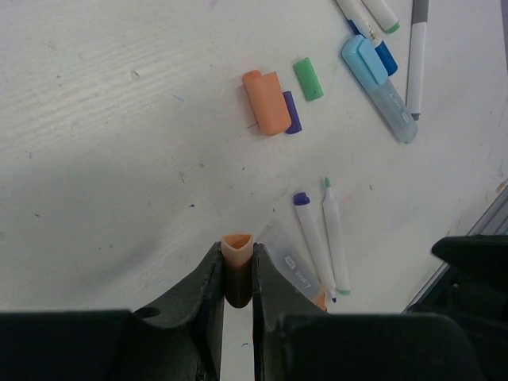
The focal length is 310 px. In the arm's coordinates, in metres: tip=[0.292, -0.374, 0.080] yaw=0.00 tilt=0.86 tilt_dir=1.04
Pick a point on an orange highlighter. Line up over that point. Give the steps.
Orange highlighter: at (263, 87)
Where the gripper would land: (193, 218)
Offset right in the image ≈ 0.042 m
Offset up in the image ≈ 0.086 m
Image right, in the arm's axes = (cos(yaw), sin(yaw)) = (cos(0.00), sin(0.00)) = (1.000, 0.000)
Image up, in the arm's axes = (-sin(yaw), cos(yaw)) = (0.000, 1.000)
Move = offset right × image right + offset up × image up = 0.042 × (1.000, 0.000) + 0.086 × (0.000, 1.000) = (0.042, 0.086) m
Goal = tip + move = (0.292, -0.374) + (0.042, 0.086) = (0.334, -0.288) m
Distance to move = √(0.042² + 0.086²) = 0.096 m
Lined up to begin with (within 0.02 m)? 0.096 ≥ 0.02, so no
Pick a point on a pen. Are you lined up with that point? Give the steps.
Pen: at (321, 259)
Where the gripper would land: (193, 218)
Offset right in the image ≈ 0.109 m
Offset up in the image ≈ -0.046 m
Image right, in the arm's axes = (cos(yaw), sin(yaw)) = (cos(0.00), sin(0.00)) = (1.000, 0.000)
Image up, in the arm's axes = (-sin(yaw), cos(yaw)) = (0.000, 1.000)
Move = offset right × image right + offset up × image up = 0.109 × (1.000, 0.000) + (-0.046) × (0.000, 1.000) = (0.109, -0.046) m
Goal = tip + move = (0.292, -0.374) + (0.109, -0.046) = (0.401, -0.420) m
Distance to move = √(0.109² + (-0.046)²) = 0.118 m
Lined up (within 0.02 m)? 0.118 ≥ 0.02, so no
